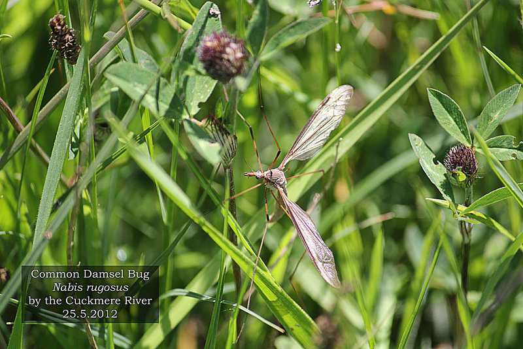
The green grass blade at pixel (59, 149) and the plant stem at pixel (231, 231) sit about 3.4 cm from each other.
As far as I can tell, the plant stem at pixel (231, 231) is 9.5 cm from the camera.
